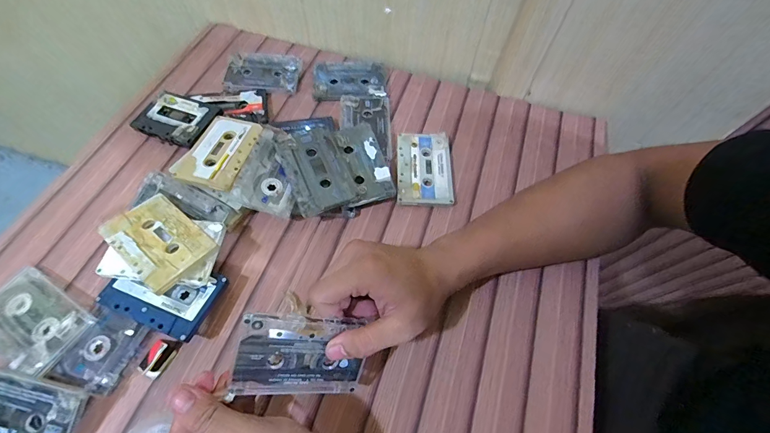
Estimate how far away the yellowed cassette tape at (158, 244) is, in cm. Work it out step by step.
Edge pixels: (127, 211), (188, 278)
Actual size ≈ 8.5 cm
Size in the image = sqrt((188 - 127)^2 + (278 - 211)^2) = 91 px
Focal length ≈ 350 px
Distance from the camera = focal length * actual size / size in the image = 350 * 8.5 / 91 = 32.7 cm
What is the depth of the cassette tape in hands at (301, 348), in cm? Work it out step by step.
Edge pixels: (235, 357), (364, 360)
Actual size ≈ 9.8 cm
Size in the image = sqrt((364 - 235)^2 + (360 - 357)^2) = 129 px
Distance from the camera = focal length * actual size / size in the image = 350 * 9.8 / 129 = 26.6 cm
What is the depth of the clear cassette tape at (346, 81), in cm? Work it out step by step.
Edge pixels: (313, 82), (387, 78)
Actual size ≈ 10.2 cm
Size in the image = sqrt((387 - 313)^2 + (82 - 78)^2) = 74 px
Distance from the camera = focal length * actual size / size in the image = 350 * 10.2 / 74 = 48.2 cm
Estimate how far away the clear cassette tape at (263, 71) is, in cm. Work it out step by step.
Edge pixels: (225, 72), (301, 74)
Actual size ≈ 10.5 cm
Size in the image = sqrt((301 - 225)^2 + (74 - 72)^2) = 76 px
Distance from the camera = focal length * actual size / size in the image = 350 * 10.5 / 76 = 48.4 cm
